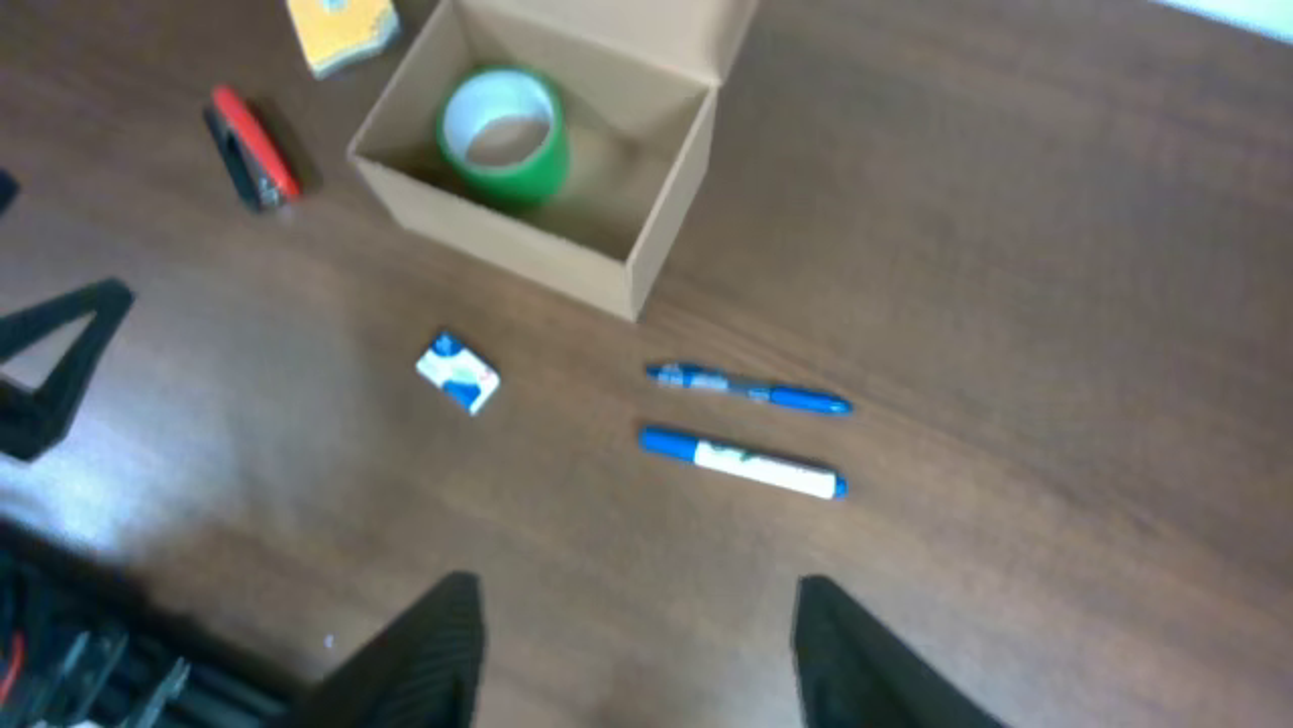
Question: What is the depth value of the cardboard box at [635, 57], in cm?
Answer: 41.3cm

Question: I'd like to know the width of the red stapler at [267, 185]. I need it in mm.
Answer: 39mm

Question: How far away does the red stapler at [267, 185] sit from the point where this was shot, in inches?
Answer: 19.4in

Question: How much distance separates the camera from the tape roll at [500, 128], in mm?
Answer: 510mm

